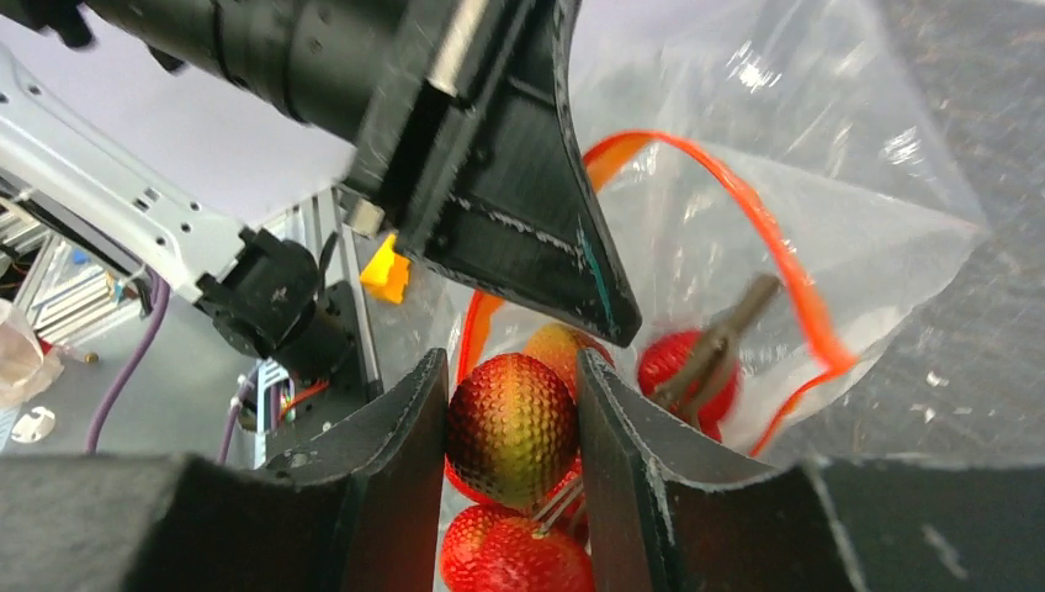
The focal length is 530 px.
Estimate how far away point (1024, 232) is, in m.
0.362
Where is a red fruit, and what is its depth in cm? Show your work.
Position in the image: (513, 438)
Edge pixels: (480, 493), (544, 365)
Span in the image = √((544 − 480)² + (493 − 365)²) = 143 px
Real span ≈ 3.4 cm
Depth = focal length × real span / span in the image = 530 × 3.4 / 143 = 12.6 cm
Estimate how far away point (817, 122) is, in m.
0.493
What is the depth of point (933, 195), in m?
0.403
